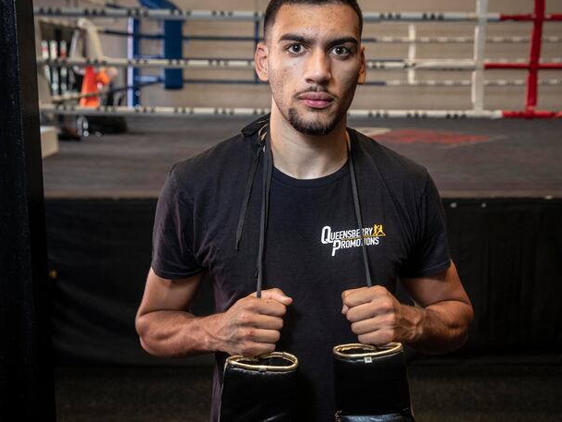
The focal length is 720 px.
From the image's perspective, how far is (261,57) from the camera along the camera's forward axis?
130 cm

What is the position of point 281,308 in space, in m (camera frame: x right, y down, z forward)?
(0.00, 0.15, 1.12)

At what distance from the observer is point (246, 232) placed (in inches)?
49.6

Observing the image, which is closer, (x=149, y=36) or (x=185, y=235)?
(x=185, y=235)

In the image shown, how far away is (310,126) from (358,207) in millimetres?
163

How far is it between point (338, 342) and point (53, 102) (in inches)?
132

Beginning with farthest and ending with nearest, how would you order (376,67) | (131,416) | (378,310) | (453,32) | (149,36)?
(453,32) → (149,36) → (376,67) → (131,416) → (378,310)

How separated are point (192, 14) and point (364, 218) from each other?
2.12 metres

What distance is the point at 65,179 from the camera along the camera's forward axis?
309cm

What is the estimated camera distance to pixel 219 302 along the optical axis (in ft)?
4.34

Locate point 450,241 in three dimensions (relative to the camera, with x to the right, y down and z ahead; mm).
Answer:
(635, 114, 2680)

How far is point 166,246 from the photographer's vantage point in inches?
51.4

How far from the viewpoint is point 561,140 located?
459cm

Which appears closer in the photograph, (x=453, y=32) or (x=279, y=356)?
(x=279, y=356)

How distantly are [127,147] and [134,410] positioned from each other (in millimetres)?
2127

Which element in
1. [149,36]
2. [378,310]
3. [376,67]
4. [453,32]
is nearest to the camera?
[378,310]

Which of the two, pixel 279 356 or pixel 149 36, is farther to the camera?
pixel 149 36

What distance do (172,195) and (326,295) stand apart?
325 mm

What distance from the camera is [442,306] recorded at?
1.37 m

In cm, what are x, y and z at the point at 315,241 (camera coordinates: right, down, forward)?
(6, 5, 125)

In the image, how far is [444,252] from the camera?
1347 millimetres

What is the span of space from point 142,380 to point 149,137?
2465mm

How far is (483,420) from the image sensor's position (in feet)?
8.18
